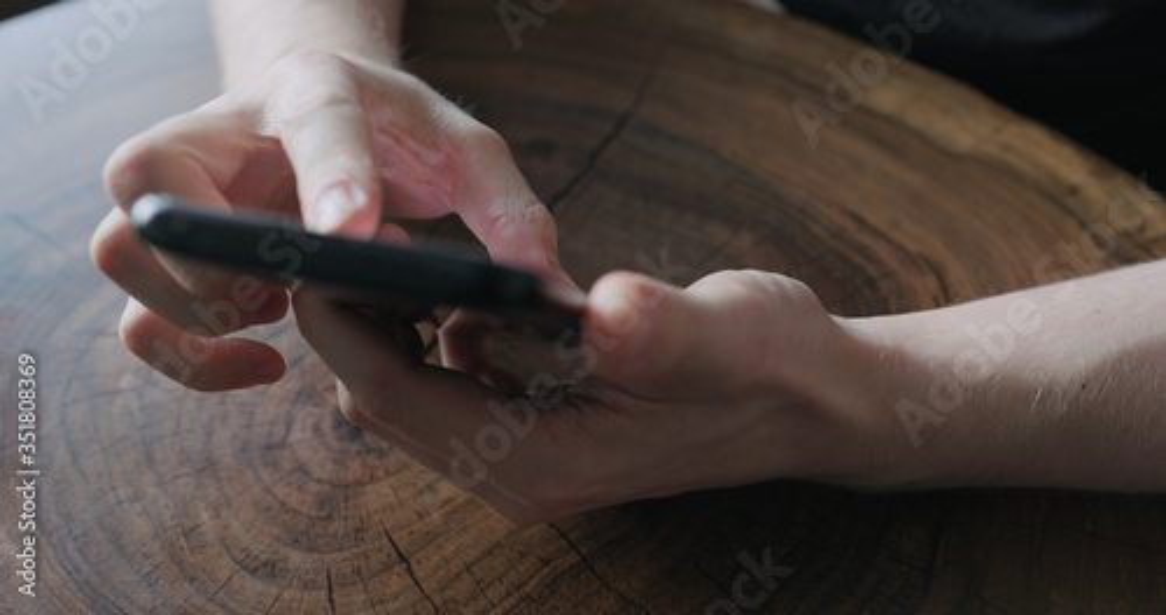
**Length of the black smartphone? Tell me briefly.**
Along its longest axis, the black smartphone measures 13.5 cm.

